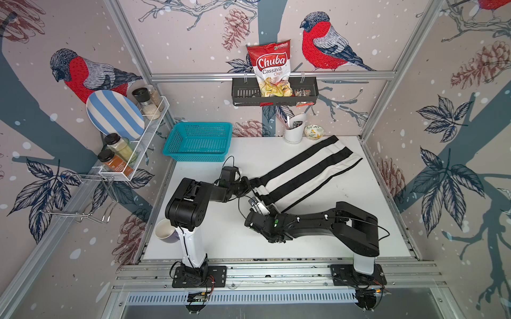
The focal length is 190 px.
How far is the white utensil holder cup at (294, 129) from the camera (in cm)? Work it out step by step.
Edges: (291, 144), (297, 114)
Actual size ≈ 18.4 cm
Size in the image = √((297 - 291)² + (144 - 114)²) = 31 px
Depth = focal length × actual size / size in the image = 190 × 18.4 / 31 = 112.8 cm
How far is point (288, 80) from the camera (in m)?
0.893
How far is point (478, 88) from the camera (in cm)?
60.8
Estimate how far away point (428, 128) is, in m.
0.792
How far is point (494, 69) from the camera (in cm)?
56.5
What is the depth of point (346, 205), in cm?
50.7
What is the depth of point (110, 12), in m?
0.727
